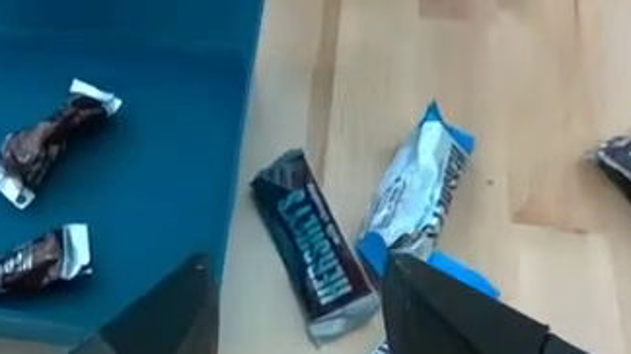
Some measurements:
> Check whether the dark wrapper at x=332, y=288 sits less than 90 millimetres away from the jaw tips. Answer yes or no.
no
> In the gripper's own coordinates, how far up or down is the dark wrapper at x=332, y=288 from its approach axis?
down by 81 millimetres
